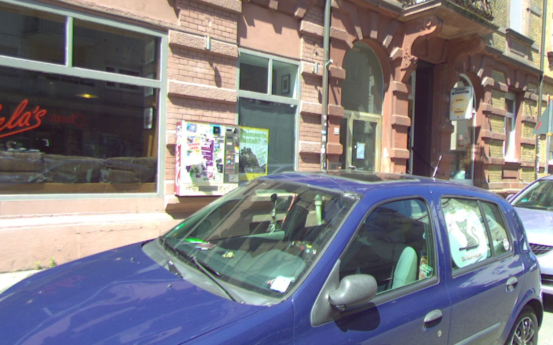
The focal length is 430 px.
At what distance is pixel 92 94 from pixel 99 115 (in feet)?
3.90

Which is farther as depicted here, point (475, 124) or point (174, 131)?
point (475, 124)

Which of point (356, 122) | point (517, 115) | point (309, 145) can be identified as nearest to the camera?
point (309, 145)

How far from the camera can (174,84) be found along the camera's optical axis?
6266 millimetres

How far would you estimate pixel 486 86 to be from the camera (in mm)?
11095

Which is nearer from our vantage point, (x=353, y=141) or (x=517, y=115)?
(x=353, y=141)

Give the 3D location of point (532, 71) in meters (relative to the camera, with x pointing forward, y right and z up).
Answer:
(12.77, 8.00, 3.04)

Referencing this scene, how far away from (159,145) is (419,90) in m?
6.70

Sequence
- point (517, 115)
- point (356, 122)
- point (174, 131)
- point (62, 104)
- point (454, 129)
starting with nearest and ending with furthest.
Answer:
point (174, 131)
point (356, 122)
point (62, 104)
point (454, 129)
point (517, 115)

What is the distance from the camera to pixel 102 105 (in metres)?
10.1

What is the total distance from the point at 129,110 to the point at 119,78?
24.5 inches

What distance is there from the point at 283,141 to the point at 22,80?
6.43 meters

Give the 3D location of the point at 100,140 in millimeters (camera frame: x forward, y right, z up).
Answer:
(8131, -3188, 568)

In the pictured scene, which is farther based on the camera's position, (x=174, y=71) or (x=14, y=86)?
(x=14, y=86)

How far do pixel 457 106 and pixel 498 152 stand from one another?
3.30 m

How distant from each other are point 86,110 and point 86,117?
15cm

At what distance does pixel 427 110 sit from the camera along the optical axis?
10.0m

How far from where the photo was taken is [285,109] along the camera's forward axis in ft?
24.5

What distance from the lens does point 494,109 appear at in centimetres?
1152

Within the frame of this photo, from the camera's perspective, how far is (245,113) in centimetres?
702

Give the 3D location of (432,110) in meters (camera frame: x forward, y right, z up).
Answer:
(9.92, 3.72, 1.42)

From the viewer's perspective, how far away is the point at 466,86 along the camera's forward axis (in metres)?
9.44

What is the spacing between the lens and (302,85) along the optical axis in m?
7.66
